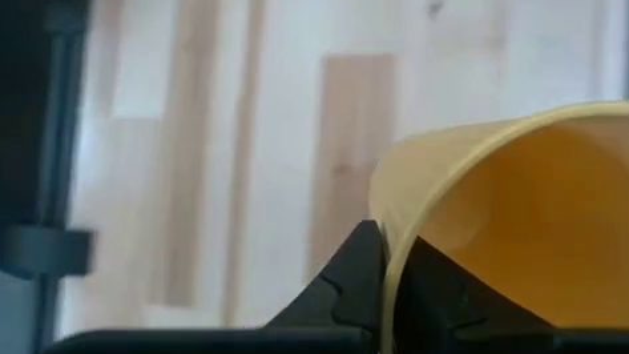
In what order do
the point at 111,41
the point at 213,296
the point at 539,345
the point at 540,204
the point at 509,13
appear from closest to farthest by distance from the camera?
the point at 539,345
the point at 540,204
the point at 509,13
the point at 213,296
the point at 111,41

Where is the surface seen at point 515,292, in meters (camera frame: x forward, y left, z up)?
(0.123, -0.059, -0.034)

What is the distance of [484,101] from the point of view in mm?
196

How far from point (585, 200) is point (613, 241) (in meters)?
0.013

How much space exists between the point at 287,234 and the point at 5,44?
20.2cm

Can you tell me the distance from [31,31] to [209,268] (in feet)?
0.568

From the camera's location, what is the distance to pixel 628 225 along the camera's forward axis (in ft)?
0.341

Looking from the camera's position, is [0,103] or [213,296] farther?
[0,103]

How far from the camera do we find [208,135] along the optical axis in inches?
8.98

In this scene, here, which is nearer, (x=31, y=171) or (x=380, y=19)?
(x=380, y=19)

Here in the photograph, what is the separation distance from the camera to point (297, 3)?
21.9cm

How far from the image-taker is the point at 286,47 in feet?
0.721

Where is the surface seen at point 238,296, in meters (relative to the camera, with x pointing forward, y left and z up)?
(0.221, 0.037, -0.059)

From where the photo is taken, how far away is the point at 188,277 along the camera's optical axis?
8.96 inches

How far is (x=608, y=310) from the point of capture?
0.340 feet

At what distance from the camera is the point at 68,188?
0.247m

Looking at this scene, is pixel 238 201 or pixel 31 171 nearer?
pixel 238 201

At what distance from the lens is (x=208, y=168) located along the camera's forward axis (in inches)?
8.95

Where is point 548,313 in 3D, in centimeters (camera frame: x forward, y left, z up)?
(11.4, -6.4, -3.7)

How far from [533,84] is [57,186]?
254 mm

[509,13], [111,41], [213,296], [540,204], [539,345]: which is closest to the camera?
[539,345]

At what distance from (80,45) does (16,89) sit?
4.7 centimetres

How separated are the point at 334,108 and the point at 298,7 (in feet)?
0.184
